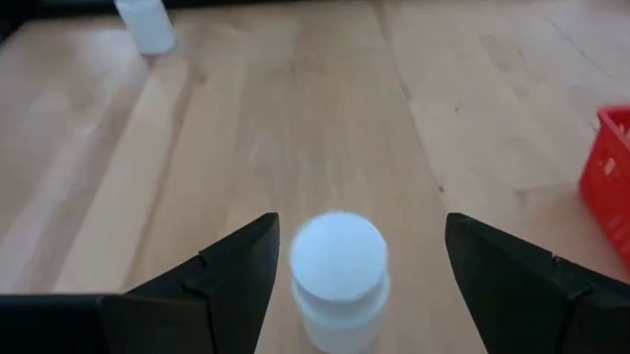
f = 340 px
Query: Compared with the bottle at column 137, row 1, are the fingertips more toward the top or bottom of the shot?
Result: bottom
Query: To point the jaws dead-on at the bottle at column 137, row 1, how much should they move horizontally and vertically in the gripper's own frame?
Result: 18.8 centimeters to the left and 9.3 centimeters up
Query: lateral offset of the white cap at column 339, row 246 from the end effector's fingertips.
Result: 0.6 centimeters to the left
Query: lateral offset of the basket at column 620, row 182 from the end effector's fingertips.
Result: 14.4 centimeters to the right
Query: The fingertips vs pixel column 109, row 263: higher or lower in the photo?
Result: higher
